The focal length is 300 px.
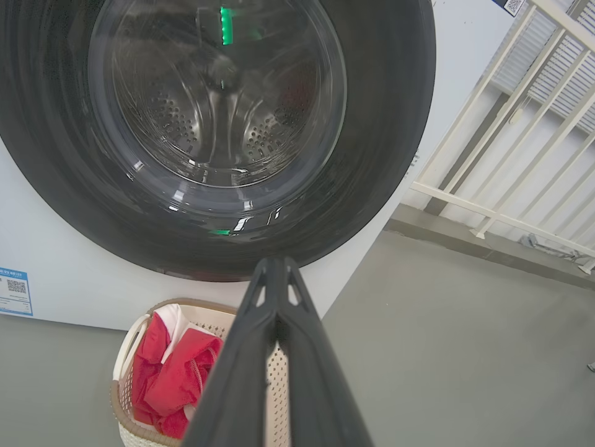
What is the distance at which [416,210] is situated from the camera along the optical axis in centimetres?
159.1

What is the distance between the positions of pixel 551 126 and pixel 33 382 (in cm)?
195.8

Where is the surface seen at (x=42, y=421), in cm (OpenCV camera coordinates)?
(-35.2, 27.3, 36.4)

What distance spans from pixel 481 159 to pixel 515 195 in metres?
0.307

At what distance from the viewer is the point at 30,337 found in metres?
0.439

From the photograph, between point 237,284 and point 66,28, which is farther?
point 237,284

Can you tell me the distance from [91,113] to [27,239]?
0.207m

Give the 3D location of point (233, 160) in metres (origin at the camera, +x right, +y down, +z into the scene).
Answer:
(-0.090, -0.089, 0.428)

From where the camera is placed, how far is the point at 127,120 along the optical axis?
1.201ft

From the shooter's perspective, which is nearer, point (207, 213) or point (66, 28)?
point (66, 28)

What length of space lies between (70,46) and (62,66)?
22mm

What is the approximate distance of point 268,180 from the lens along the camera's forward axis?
1.443ft

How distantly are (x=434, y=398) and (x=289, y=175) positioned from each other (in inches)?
28.96

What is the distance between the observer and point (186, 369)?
40.1cm

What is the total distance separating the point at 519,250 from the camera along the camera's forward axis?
1697 mm

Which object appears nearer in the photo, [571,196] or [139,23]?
[139,23]

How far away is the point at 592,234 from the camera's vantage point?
5.671ft

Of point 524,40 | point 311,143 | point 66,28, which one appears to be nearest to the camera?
point 66,28

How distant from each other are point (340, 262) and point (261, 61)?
30.8cm

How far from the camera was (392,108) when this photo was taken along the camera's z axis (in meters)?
0.366

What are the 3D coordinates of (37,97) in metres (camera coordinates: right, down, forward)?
(-0.271, -0.133, 0.293)

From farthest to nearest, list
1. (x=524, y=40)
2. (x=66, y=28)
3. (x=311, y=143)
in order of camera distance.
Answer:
(x=524, y=40)
(x=311, y=143)
(x=66, y=28)

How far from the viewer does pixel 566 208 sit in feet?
5.350
